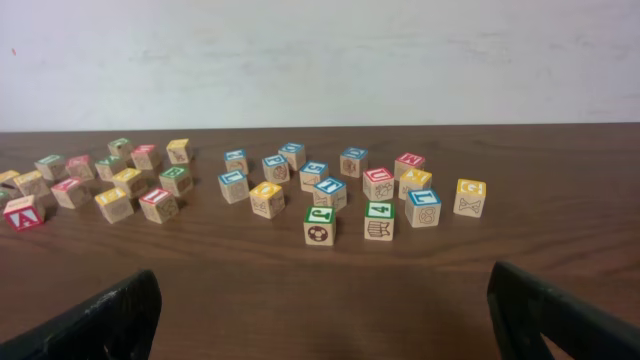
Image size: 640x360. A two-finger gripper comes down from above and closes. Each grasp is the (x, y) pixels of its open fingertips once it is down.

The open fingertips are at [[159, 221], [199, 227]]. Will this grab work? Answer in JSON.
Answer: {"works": false, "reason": "finger_hits_object"}

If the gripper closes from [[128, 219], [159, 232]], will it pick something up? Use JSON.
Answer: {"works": false, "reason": "misses"}

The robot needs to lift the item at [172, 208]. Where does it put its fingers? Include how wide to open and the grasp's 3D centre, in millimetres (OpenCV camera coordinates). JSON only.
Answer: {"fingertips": [[139, 225], [177, 197]], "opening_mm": 62, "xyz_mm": [-200, 41, 411]}

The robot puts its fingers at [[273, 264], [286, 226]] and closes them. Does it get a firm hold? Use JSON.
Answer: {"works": false, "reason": "misses"}

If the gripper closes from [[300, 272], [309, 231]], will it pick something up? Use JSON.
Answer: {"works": false, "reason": "finger_hits_object"}

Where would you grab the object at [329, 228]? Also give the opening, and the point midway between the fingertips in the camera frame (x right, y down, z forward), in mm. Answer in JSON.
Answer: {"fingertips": [[298, 230], [345, 232]], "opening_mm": 52, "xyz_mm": [6, 58, 357]}

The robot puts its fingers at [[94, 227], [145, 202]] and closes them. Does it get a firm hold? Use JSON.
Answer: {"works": true}

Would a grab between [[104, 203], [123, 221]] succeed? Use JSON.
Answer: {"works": true}

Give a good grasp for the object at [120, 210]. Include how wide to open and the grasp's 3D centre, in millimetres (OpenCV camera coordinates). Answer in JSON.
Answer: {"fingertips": [[95, 222], [131, 199]], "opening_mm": 52, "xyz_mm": [-264, 41, 419]}

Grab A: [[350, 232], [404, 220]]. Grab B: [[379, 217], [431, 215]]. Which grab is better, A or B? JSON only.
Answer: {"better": "A", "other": "finger_hits_object"}

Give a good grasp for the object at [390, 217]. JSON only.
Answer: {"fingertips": [[356, 225], [403, 228]]}

